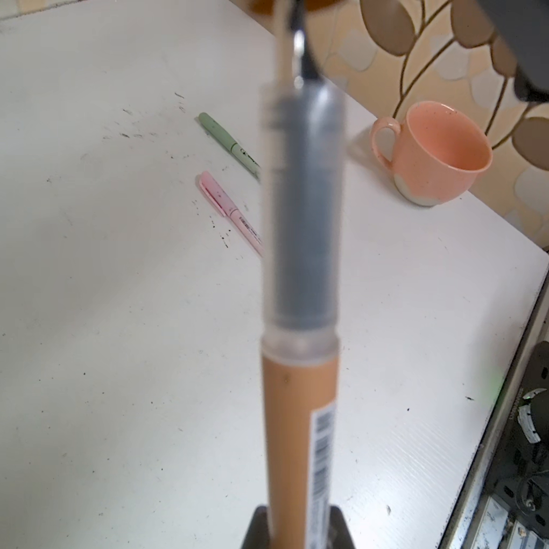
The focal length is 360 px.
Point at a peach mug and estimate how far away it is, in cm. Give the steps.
Location: (430, 126)
Endpoints: (407, 111), (461, 192)
Span in pixels = √((461 − 407)² + (192 − 111)²) = 97 px
True span ≈ 11.4 cm
Depth = focal length × true span / span in pixels = 360 × 11.4 / 97 = 42.3 cm
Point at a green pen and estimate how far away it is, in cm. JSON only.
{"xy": [215, 128], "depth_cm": 43.1}
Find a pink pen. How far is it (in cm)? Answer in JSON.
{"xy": [211, 189], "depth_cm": 39.7}
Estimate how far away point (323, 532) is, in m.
0.07
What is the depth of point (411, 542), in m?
0.30
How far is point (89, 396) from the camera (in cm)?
28.0
